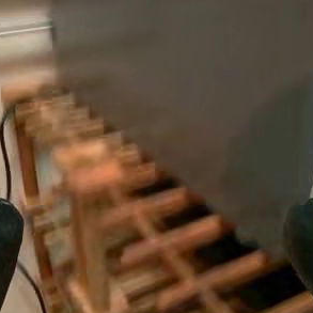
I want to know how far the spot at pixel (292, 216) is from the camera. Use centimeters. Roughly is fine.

10 centimeters

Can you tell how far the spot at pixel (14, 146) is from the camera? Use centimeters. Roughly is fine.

61 centimeters

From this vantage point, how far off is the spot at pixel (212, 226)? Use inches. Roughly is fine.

13 inches

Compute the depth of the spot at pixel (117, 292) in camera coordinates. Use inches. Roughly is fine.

18 inches

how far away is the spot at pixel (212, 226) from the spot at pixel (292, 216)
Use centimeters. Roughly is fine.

24 centimeters

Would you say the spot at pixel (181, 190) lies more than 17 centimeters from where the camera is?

yes

